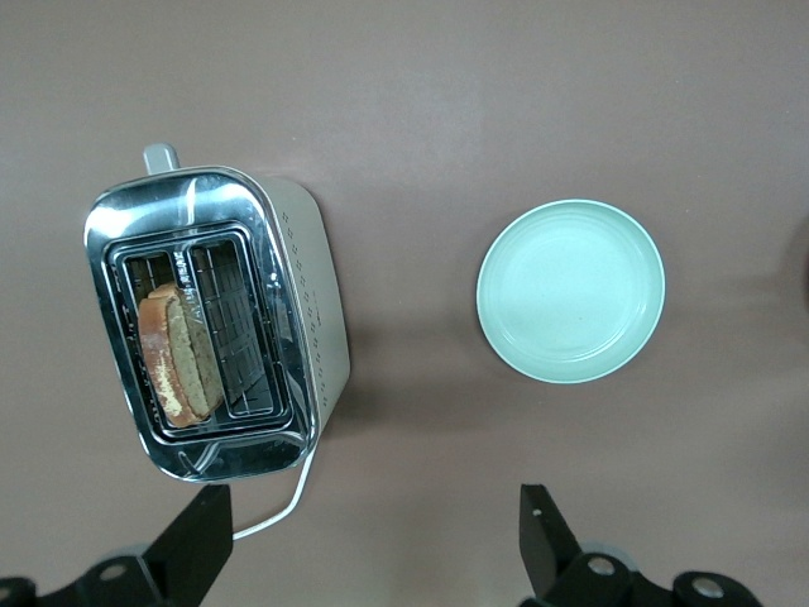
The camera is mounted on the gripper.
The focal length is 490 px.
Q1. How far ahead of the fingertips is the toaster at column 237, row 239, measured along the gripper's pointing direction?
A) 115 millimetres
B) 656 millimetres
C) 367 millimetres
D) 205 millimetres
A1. D)

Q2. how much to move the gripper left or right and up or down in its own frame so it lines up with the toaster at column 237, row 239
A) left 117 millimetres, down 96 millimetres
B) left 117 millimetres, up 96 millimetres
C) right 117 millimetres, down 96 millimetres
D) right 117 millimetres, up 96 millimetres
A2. B)

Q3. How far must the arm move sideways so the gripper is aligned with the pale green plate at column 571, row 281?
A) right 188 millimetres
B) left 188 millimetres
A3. A)

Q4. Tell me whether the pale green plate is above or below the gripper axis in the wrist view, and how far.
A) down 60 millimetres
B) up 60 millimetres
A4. B)

